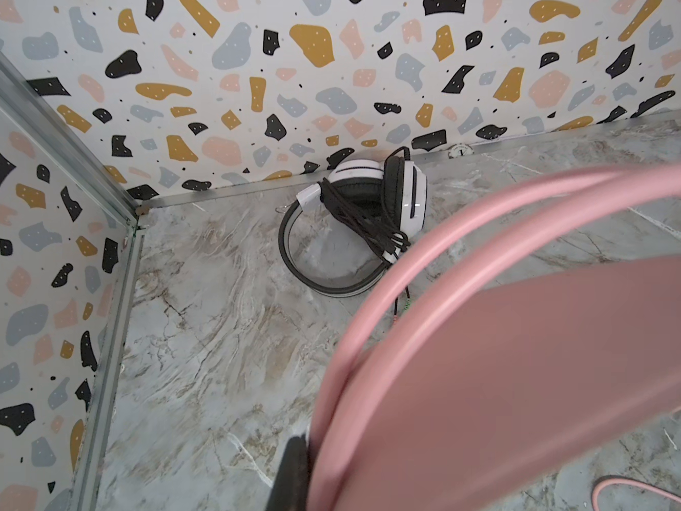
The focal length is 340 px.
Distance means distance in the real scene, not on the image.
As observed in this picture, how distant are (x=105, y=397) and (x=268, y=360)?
0.747 ft

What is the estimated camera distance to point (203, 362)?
437mm

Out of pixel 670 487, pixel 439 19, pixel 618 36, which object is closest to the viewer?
pixel 670 487

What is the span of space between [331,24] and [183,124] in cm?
24.2

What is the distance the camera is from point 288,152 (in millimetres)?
560

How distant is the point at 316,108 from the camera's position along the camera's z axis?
0.504 meters

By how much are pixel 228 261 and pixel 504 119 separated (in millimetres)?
481

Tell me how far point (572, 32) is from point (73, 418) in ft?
2.654

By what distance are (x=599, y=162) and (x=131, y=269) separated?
0.727m

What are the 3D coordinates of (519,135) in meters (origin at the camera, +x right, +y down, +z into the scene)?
(0.297, -0.187, 0.596)

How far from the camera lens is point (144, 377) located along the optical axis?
0.433 meters

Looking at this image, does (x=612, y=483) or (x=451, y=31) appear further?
(x=451, y=31)

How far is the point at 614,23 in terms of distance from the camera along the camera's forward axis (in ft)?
1.530

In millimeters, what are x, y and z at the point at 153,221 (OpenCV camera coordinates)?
(-307, -51, 554)

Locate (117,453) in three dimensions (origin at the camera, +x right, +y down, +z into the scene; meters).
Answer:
(-0.266, 0.220, 0.393)

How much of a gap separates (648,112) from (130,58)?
77.1cm

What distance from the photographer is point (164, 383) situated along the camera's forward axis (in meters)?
0.428

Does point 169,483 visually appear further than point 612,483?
Yes

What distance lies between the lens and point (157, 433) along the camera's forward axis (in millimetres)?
401

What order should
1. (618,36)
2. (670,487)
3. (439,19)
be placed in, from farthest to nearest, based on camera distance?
(618,36), (439,19), (670,487)

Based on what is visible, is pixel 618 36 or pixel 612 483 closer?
pixel 612 483

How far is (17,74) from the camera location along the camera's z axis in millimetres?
400

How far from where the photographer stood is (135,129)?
1.598ft
